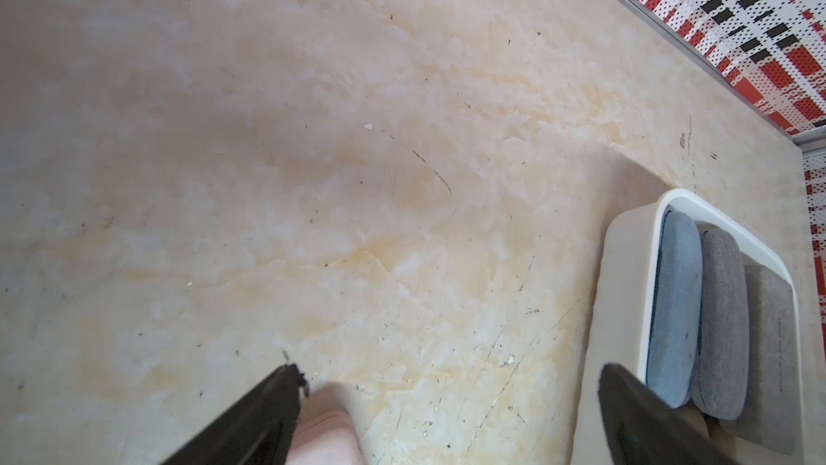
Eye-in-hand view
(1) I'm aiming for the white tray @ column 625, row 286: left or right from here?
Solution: Right for the white tray.
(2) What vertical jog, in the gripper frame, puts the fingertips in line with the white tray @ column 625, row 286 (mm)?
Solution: You'd move 98 millimetres down.
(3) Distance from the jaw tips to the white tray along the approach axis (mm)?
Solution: About 156 millimetres along the axis.
